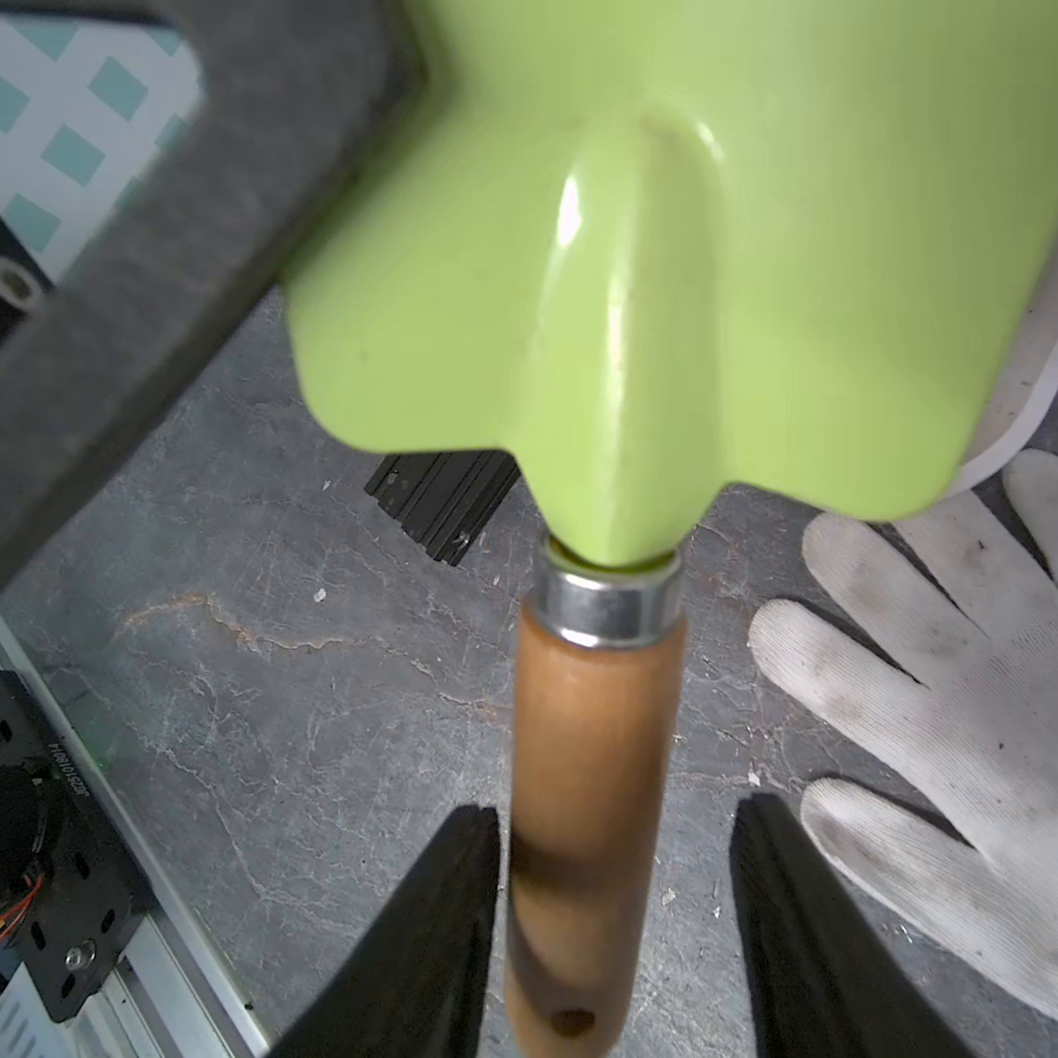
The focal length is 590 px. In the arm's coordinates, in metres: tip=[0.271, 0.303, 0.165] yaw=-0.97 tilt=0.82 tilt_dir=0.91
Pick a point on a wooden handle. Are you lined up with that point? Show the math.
Wooden handle: pixel (595, 699)
Where the gripper would land if lowered straight down: (618, 849)
Gap right in the image ≈ 0.006 m (as if seen from straight overhead; perspective puts the point's pixel left of the landing spot)
Gap up in the image ≈ 0.021 m
Image right, in the arm's axes = (cos(yaw), sin(yaw)) = (cos(-0.97), sin(-0.97)) = (0.565, -0.825)
Image up, in the arm's axes = (-sin(yaw), cos(yaw)) = (0.825, 0.565)
Move = gap right × image right + gap up × image up = 0.006 × (0.565, -0.825) + 0.021 × (0.825, 0.565) = (0.021, 0.007) m
New position = tip + move = (0.271, 0.303) + (0.021, 0.007) = (0.292, 0.310) m
Length of the move = √(0.021² + 0.007²) = 0.022 m
Lined up (within 0.02 m)? 0.022 ≥ 0.02, so no
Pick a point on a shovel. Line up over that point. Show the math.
Shovel: pixel (683, 251)
Where the gripper would land if lowered straight down: (618, 849)
Gap right in the image ≈ 0.023 m
Gap up in the image ≈ 0.057 m
Image right, in the arm's axes = (cos(yaw), sin(yaw)) = (cos(-0.97), sin(-0.97)) = (0.565, -0.825)
Image up, in the arm's axes = (-sin(yaw), cos(yaw)) = (0.825, 0.565)
Move = gap right × image right + gap up × image up = 0.023 × (0.565, -0.825) + 0.057 × (0.825, 0.565) = (0.060, 0.013) m
New position = tip + move = (0.271, 0.303) + (0.060, 0.013) = (0.331, 0.316) m
Length of the move = √(0.060² + 0.013²) = 0.061 m
Lined up to begin with (within 0.02 m)? 0.061 ≥ 0.02, so no
